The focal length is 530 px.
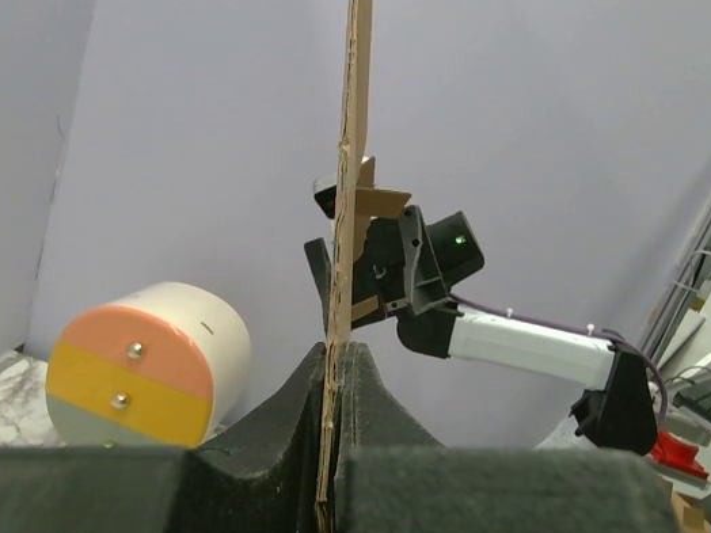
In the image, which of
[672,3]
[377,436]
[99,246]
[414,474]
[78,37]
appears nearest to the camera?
[414,474]

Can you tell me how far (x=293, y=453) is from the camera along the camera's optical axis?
7.4cm

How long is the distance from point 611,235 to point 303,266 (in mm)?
513

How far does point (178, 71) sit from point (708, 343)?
326.3 cm

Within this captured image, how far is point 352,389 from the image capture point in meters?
0.104

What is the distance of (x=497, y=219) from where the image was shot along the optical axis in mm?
870

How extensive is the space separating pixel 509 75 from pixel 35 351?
961mm

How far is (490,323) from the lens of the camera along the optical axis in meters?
0.594

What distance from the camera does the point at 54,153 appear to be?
87.6 cm

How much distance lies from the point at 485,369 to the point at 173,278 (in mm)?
571

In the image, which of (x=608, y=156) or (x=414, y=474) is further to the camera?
(x=608, y=156)

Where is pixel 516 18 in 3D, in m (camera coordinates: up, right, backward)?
(0.369, 0.240, -0.799)

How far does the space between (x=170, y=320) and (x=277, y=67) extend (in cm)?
42.8

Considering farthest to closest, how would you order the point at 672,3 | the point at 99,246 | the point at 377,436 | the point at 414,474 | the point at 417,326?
the point at 99,246, the point at 672,3, the point at 417,326, the point at 377,436, the point at 414,474

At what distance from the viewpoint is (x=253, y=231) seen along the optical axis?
0.904 m

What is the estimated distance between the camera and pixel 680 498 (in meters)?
1.205

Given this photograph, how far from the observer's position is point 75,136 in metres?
0.888

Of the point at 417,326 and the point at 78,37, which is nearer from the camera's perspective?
the point at 417,326

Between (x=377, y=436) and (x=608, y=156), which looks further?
(x=608, y=156)

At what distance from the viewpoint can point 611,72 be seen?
2.647 ft

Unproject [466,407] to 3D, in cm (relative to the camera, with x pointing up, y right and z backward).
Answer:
(-25.5, 20.0, -94.9)

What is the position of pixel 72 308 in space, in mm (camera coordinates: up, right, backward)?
(-77, -512, -962)

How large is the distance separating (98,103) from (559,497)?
985mm
